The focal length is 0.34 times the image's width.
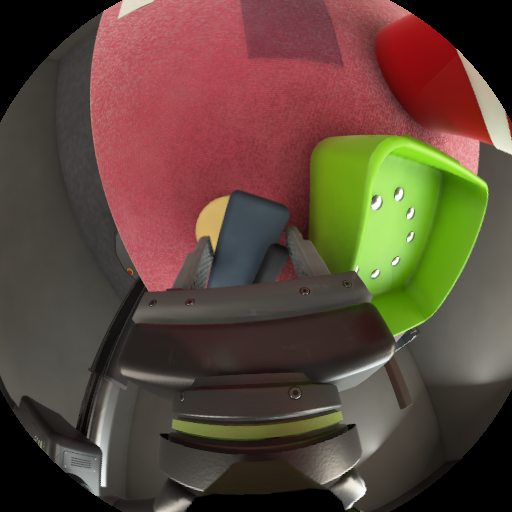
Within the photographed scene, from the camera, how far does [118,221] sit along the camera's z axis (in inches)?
7.65

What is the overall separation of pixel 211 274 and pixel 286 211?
8.9 centimetres

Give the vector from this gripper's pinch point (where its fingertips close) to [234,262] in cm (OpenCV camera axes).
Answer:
(-1.2, 2.1, -1.1)

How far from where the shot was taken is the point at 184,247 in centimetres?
22.6

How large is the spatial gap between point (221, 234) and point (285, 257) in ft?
0.181

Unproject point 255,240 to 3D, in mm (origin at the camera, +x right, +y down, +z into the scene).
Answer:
(0, -13, 141)

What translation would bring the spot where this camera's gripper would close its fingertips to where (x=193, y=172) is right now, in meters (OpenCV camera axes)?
(-0.063, -0.079, 0.009)

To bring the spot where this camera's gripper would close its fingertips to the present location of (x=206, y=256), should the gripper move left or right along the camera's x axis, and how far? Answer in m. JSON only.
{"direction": "left", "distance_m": 0.034}

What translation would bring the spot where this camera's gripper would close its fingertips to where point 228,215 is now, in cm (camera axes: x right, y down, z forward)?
(-1.4, -1.6, -3.4)

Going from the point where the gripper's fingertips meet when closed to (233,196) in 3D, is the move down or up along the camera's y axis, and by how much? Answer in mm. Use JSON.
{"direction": "up", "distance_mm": 29}

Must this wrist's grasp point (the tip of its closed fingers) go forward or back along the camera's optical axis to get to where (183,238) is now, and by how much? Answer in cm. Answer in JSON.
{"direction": "forward", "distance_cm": 5.5}

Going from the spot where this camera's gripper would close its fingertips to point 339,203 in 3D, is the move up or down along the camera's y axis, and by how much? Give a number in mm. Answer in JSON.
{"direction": "up", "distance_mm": 26}

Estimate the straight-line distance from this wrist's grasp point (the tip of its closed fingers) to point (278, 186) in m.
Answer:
0.076

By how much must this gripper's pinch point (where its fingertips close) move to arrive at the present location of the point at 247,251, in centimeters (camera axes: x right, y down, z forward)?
(0.0, 1.1, -1.6)

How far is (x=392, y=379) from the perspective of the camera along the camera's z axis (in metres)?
0.462

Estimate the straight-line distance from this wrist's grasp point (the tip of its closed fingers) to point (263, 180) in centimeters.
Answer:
7.4

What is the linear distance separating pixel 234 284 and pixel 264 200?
84 millimetres

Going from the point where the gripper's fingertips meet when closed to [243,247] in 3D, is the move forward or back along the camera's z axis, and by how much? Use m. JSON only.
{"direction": "back", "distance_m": 0.019}

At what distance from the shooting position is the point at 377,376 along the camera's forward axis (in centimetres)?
117.8

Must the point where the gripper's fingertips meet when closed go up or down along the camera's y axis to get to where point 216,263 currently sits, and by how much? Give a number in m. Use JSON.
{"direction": "down", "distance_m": 0.022}
